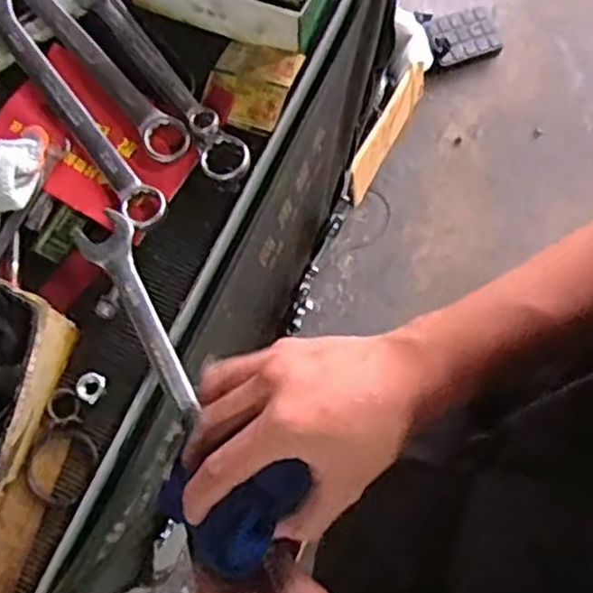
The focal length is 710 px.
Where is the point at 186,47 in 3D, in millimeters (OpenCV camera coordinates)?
(-83, -188, 530)

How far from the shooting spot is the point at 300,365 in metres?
0.38

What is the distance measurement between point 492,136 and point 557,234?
0.857ft

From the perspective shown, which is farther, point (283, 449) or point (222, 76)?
point (222, 76)

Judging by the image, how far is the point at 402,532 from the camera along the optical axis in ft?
1.46

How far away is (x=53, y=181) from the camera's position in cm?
49.5

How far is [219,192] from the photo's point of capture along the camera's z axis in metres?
0.50

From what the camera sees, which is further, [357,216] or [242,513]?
[357,216]

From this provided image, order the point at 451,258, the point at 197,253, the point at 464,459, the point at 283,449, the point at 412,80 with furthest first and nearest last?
1. the point at 451,258
2. the point at 412,80
3. the point at 197,253
4. the point at 464,459
5. the point at 283,449

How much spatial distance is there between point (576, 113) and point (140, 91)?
1388 millimetres

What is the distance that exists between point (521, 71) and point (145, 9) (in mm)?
1316

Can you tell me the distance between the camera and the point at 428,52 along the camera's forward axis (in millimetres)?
1413

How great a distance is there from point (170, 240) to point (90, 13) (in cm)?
18.9

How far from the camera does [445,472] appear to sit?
1.438 ft

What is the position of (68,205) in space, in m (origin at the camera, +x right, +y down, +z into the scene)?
(-0.157, -0.063, 0.485)

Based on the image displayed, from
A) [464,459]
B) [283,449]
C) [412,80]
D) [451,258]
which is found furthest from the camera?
[451,258]

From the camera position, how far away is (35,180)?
1.538 feet

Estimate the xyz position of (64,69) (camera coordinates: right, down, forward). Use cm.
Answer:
(-17.0, -16.7, 51.4)

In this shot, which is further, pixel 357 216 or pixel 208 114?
pixel 357 216

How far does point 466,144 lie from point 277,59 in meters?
1.17

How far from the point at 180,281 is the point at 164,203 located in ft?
0.17

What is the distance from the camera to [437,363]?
1.248ft

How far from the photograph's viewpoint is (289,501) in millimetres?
380
